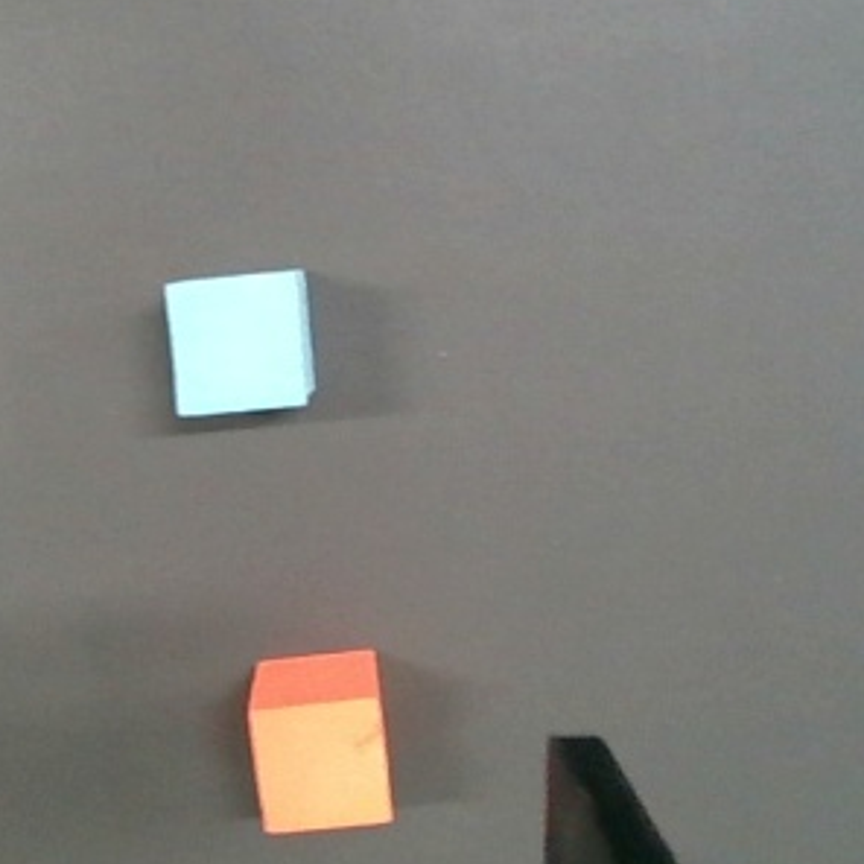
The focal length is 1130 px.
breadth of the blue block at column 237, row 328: 2.4 inches.
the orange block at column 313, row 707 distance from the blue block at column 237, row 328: 7.2 inches.
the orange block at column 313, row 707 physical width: 2.5 inches.
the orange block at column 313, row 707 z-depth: 20.8 inches.
